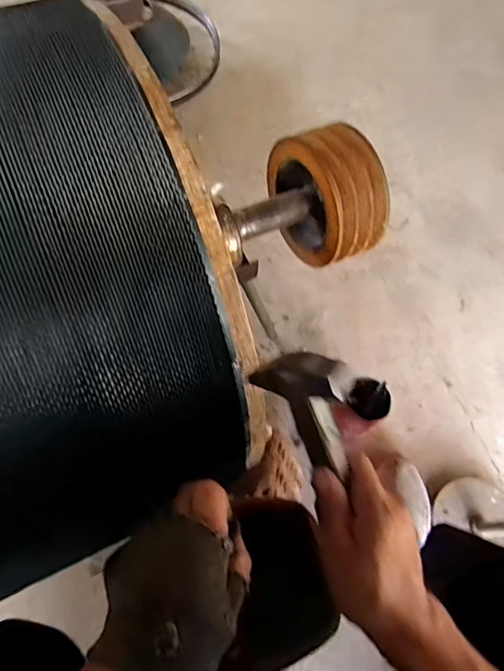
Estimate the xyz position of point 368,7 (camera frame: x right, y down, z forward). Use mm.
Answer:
(387, -1098, 1531)

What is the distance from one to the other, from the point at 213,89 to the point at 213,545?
1.381 meters

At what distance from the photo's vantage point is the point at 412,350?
104.6 cm

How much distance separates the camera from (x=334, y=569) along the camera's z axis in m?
0.368

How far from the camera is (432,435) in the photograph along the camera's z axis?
100.2 centimetres

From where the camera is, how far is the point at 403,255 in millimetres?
1179

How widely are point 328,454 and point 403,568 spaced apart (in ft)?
0.305

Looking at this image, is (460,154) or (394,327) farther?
(460,154)

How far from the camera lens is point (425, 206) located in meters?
1.259

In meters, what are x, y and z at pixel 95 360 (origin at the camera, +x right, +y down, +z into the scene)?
(-0.190, 0.029, 0.565)

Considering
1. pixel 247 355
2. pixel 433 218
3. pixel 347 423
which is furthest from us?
pixel 433 218

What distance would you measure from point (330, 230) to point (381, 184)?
9.2 cm

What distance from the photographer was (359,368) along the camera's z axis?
3.434ft

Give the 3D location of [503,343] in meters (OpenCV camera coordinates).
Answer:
(0.552, 0.014, 1.096)

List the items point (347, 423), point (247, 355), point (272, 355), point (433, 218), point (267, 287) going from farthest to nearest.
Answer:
point (433, 218) > point (267, 287) > point (272, 355) > point (347, 423) > point (247, 355)

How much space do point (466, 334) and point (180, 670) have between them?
3.184 ft

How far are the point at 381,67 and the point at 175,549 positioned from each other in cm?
159.7

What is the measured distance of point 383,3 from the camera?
159.3 cm

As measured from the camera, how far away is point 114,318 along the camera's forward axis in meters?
0.578

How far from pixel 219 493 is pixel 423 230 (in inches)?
42.37

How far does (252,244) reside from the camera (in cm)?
113.7

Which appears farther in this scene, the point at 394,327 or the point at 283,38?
the point at 283,38

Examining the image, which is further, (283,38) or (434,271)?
(283,38)
